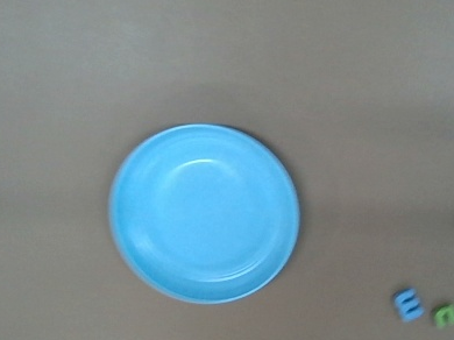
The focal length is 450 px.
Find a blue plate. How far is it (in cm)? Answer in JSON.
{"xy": [205, 211], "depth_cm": 49.9}
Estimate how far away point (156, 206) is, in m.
0.497
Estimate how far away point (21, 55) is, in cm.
45.9
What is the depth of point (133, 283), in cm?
53.5
